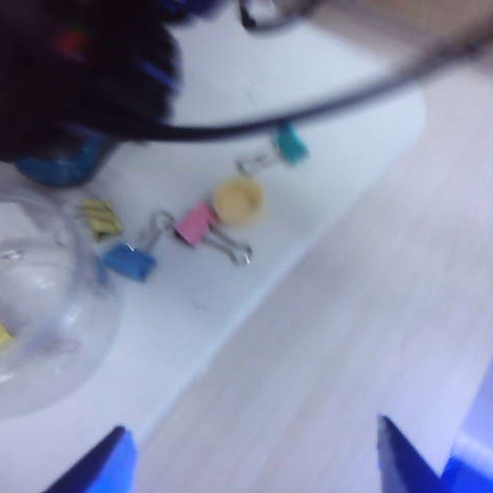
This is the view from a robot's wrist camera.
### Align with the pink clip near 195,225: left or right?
Left.

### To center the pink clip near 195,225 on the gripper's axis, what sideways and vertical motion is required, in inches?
2.3 inches left / 2.0 inches down.

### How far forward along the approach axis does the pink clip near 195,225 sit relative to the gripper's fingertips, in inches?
7.7 inches.

